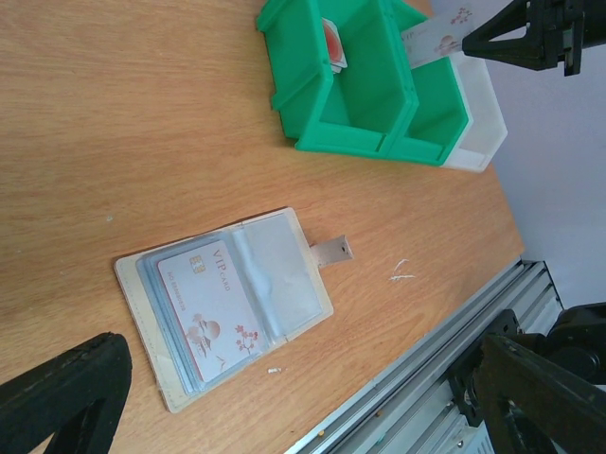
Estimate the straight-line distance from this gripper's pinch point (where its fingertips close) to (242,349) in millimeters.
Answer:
183

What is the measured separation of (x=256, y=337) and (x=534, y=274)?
58.3cm

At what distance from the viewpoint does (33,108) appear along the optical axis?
0.760 ft

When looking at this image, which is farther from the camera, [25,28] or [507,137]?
[507,137]

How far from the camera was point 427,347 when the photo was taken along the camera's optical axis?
0.415 meters

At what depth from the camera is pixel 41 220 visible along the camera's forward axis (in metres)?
0.218

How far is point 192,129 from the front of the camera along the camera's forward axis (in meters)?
0.299

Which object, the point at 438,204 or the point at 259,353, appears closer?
the point at 259,353

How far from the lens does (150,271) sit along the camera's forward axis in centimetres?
24.1

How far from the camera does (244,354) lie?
26.4 centimetres

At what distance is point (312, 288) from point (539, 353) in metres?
0.284

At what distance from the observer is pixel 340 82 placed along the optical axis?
0.433 m

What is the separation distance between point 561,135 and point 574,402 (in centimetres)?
70.0

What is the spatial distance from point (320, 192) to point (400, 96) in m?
0.126

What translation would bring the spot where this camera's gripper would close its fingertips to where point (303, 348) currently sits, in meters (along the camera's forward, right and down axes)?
(0.214, 0.002, 0.070)

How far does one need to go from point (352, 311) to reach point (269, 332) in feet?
0.334

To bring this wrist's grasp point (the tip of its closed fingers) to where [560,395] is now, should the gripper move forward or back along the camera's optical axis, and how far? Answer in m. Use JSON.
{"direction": "back", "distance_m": 0.031}

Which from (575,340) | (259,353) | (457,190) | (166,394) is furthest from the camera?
(457,190)

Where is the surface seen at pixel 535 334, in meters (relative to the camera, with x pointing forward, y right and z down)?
(0.435, 0.279, 0.131)

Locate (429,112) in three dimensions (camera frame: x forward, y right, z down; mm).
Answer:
(479, 168, -146)

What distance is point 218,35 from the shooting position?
34.3 cm

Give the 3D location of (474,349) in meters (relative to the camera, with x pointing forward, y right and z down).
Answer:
(0.452, 0.215, 0.154)

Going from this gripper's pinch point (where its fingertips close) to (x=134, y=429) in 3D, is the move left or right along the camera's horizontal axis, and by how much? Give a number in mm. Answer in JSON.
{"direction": "left", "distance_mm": 99}

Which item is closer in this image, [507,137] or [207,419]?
[207,419]

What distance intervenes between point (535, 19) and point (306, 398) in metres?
0.387

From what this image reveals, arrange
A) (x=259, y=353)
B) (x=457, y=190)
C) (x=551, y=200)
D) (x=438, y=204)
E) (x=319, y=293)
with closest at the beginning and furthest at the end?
(x=259, y=353) → (x=319, y=293) → (x=438, y=204) → (x=457, y=190) → (x=551, y=200)

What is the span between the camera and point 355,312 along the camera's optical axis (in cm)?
35.8
